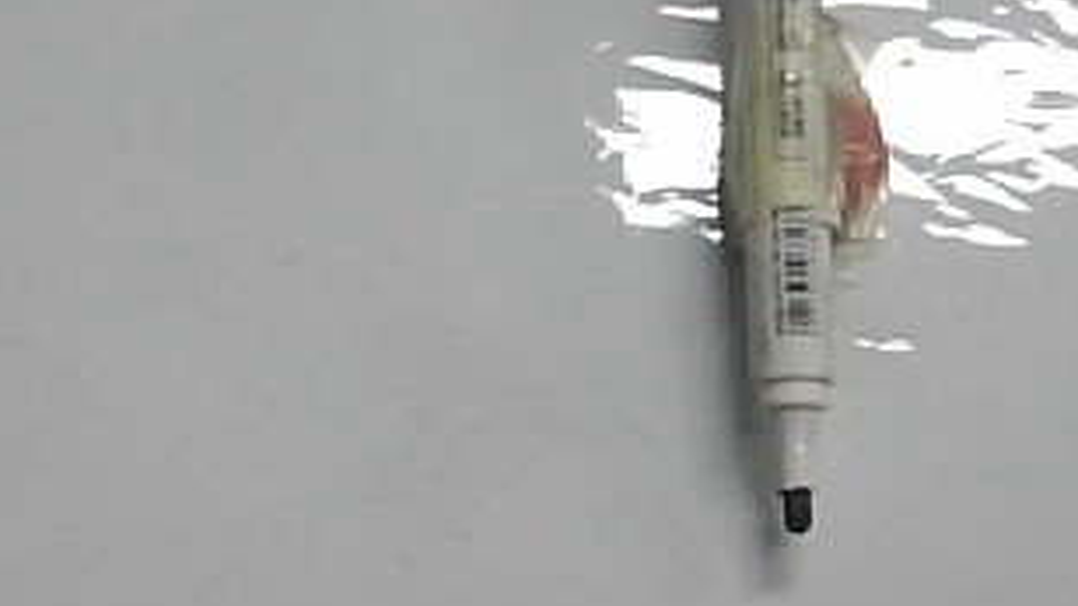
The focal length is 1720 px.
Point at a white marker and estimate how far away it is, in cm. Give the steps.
Location: (778, 148)
Edge pixels: (725, 170), (833, 162)
Size in pixels = √((833 − 725)² + (170 − 162)²) = 108 px
Real size ≈ 2.0 cm
Depth = focal length × real size / size in pixels = 1720 × 2.0 / 108 = 31.9 cm
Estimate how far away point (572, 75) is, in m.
0.34
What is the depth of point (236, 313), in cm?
33.4
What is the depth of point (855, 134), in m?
0.32
